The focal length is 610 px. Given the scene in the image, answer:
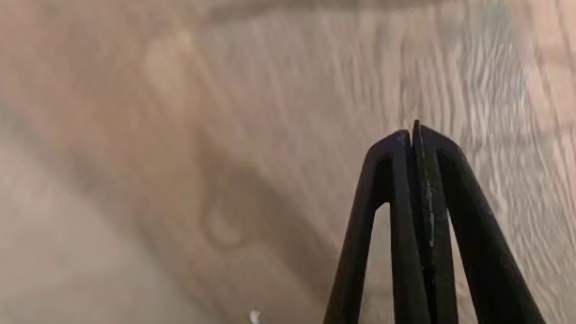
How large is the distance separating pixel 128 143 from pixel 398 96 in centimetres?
14.6

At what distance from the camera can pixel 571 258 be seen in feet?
1.215

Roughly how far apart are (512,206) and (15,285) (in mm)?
328

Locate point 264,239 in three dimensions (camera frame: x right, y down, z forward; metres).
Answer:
(-0.015, 0.047, 0.377)

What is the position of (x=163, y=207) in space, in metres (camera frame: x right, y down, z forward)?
(-0.074, 0.026, 0.364)

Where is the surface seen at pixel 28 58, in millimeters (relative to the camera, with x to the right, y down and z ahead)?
(-123, -49, 302)

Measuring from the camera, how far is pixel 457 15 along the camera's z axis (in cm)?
26.9

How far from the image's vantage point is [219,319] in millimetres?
436

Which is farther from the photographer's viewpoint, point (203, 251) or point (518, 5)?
point (203, 251)

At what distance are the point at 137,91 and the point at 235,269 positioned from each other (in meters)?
0.141

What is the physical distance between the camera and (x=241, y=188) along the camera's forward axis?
349mm

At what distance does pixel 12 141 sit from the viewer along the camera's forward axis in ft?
1.108

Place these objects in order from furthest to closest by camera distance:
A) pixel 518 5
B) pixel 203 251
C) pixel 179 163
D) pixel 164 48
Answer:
1. pixel 203 251
2. pixel 179 163
3. pixel 164 48
4. pixel 518 5

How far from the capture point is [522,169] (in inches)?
12.78

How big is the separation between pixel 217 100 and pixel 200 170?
0.050 metres

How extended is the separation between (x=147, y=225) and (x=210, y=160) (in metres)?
0.069

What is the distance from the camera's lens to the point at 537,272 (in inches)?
14.98

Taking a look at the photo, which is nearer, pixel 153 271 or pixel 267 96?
pixel 267 96

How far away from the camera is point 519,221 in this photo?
1.151 feet

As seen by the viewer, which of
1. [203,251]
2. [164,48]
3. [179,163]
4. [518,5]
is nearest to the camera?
[518,5]

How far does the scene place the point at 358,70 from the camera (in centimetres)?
29.2

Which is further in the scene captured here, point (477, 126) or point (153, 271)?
point (153, 271)

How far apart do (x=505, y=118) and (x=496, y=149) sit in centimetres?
2.1
